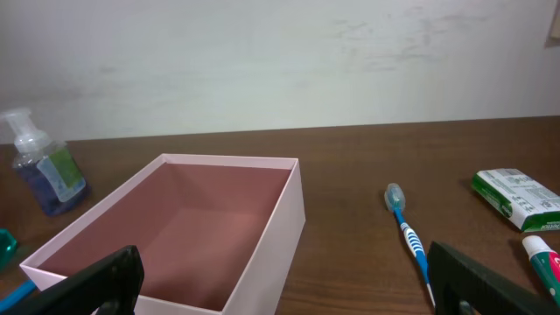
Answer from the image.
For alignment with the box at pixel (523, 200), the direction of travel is right.
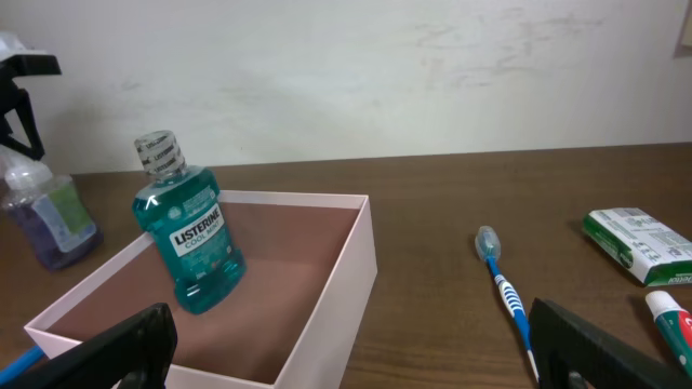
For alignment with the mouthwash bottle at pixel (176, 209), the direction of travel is left.
